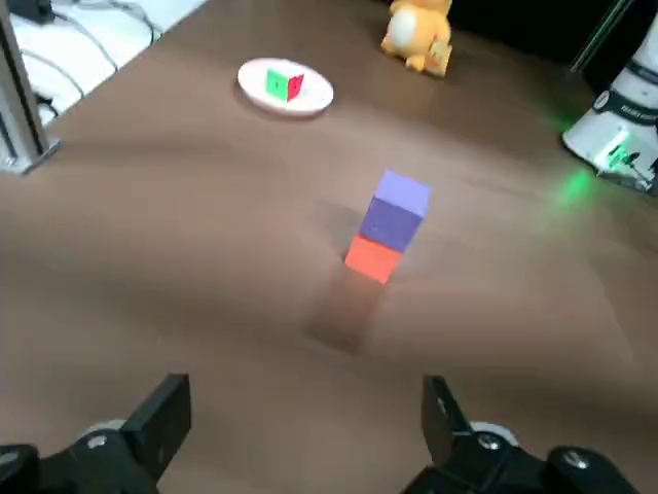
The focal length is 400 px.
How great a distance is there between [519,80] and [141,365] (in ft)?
4.15

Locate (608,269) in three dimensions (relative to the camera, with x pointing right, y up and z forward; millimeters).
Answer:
(467, -28, 666)

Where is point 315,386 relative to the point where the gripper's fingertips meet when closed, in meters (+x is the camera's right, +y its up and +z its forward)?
(-0.008, -0.085, 0.248)

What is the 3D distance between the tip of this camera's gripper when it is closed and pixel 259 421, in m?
0.24

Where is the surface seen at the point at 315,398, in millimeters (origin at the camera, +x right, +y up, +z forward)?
(-16, -145, 396)

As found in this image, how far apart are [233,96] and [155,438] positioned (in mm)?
713

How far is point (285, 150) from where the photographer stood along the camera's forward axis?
656mm

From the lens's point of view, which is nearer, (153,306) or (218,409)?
(218,409)

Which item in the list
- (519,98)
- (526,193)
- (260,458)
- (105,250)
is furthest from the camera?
(519,98)

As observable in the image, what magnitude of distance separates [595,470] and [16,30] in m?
0.96

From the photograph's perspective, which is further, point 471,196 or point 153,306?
point 471,196

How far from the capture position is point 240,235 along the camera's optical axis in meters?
0.51

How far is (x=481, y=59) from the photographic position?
4.034ft

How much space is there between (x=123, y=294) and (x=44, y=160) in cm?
24.5

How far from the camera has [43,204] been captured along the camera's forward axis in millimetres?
468

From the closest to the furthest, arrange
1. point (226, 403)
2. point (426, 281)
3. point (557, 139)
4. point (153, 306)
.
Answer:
point (226, 403) < point (153, 306) < point (426, 281) < point (557, 139)

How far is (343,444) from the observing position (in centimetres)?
37.4

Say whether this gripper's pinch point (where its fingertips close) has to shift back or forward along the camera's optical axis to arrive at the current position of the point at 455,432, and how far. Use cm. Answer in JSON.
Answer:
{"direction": "back", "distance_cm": 5.1}

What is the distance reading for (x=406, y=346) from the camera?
1.523 ft

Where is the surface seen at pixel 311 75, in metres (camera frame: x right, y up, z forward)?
(-0.041, 0.362, 0.813)

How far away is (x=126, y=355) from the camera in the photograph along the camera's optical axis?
1.236ft

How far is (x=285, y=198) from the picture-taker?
0.58m

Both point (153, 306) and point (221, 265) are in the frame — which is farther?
point (221, 265)

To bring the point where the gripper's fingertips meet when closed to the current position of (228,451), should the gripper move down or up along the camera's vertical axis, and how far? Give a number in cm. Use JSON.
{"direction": "down", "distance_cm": 12.2}

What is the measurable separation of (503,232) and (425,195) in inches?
10.71

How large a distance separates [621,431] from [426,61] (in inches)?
35.29

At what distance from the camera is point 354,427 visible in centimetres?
38.6
